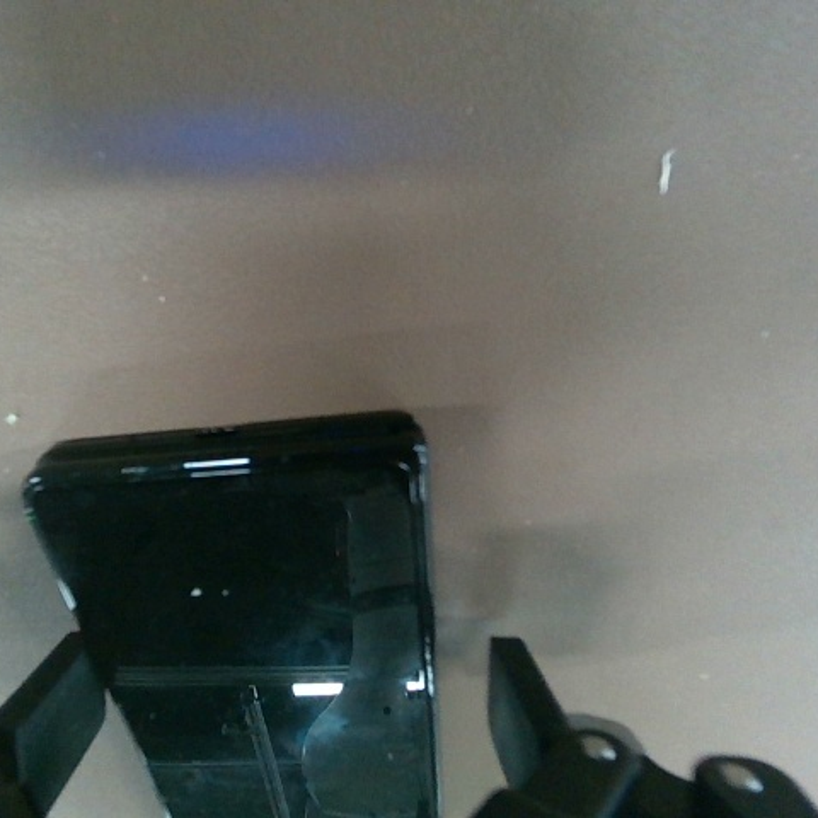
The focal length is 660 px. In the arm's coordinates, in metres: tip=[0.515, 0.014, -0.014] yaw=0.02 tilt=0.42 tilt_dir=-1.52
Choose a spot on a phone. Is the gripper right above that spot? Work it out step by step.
Phone: pixel (244, 597)
Spot straight below the gripper: (303, 651)
Error right in the image ≈ -0.009 m
Error up in the image ≈ 0.040 m
Image right, in the arm's axes = (cos(yaw), sin(yaw)) = (cos(0.02), sin(0.02)) = (1.000, 0.020)
Image up, in the arm's axes = (-sin(yaw), cos(yaw)) = (-0.020, 1.000)
Move = error right · image right + error up · image up = -0.009 · (1.000, 0.020) + 0.040 · (-0.020, 1.000) = (-0.010, 0.040) m
Target = tip + move = (0.515, 0.014) + (-0.010, 0.040) = (0.505, 0.054) m
Distance to move = √((-0.010)² + 0.040²) = 0.041 m
Lined up (within 0.02 m)? 0.041 ≥ 0.02, so no
